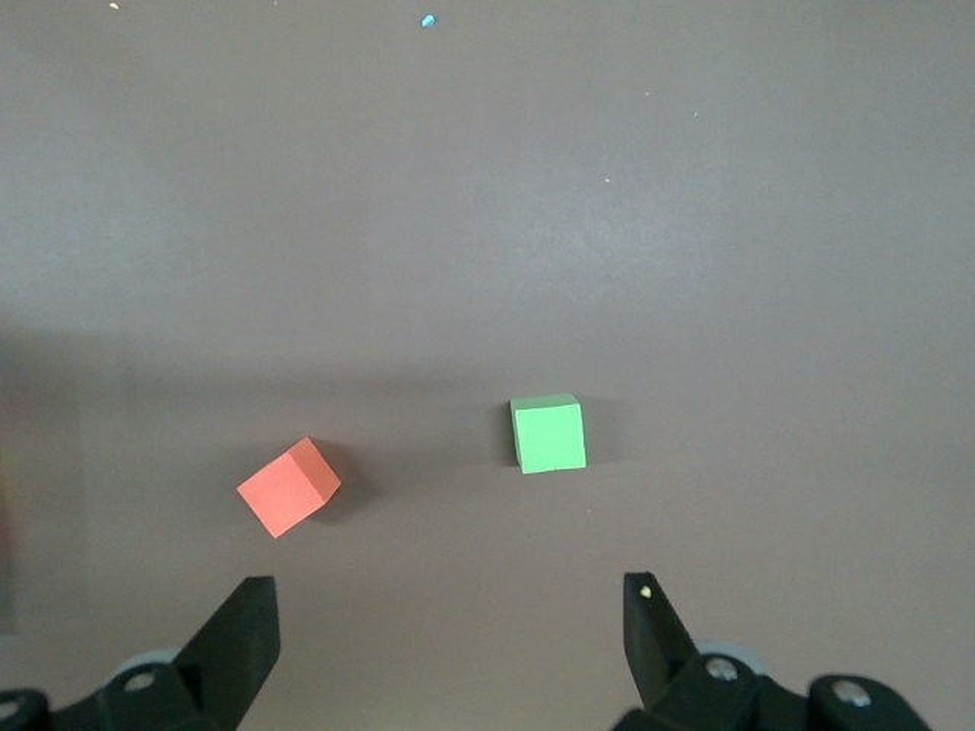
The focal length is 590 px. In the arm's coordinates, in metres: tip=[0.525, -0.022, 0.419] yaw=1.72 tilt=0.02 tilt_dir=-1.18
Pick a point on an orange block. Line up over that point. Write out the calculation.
Orange block: pixel (299, 480)
Going straight down, the gripper lands at: (485, 376)
Offset right in the picture ≈ -0.171 m
Offset up in the picture ≈ -0.086 m
Picture right, in the arm's axes = (cos(yaw), sin(yaw)) = (cos(1.72), sin(1.72)) = (-0.149, 0.989)
Picture up, in the arm's axes = (-sin(yaw), cos(yaw)) = (-0.989, -0.149)
Move = offset right × picture right + offset up × picture up = -0.171 × (-0.149, 0.989) + (-0.086) × (-0.989, -0.149) = (0.111, -0.156) m
Goal = tip + move = (0.525, -0.022) + (0.111, -0.156) = (0.636, -0.178) m
Distance to move = √(0.111² + (-0.156)²) = 0.191 m
Lined up to begin with (within 0.02 m)? 0.191 ≥ 0.02, so no
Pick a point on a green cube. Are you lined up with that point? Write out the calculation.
Green cube: pixel (550, 442)
Going straight down, the gripper lands at: (485, 376)
Offset right in the picture ≈ 0.060 m
Offset up in the picture ≈ -0.053 m
Picture right, in the arm's axes = (cos(yaw), sin(yaw)) = (cos(1.72), sin(1.72)) = (-0.149, 0.989)
Picture up, in the arm's axes = (-sin(yaw), cos(yaw)) = (-0.989, -0.149)
Move = offset right × picture right + offset up × picture up = 0.060 × (-0.149, 0.989) + (-0.053) × (-0.989, -0.149) = (0.043, 0.067) m
Goal = tip + move = (0.525, -0.022) + (0.043, 0.067) = (0.568, 0.045) m
Distance to move = √(0.043² + 0.067²) = 0.080 m
Lined up (within 0.02 m)? 0.080 ≥ 0.02, so no
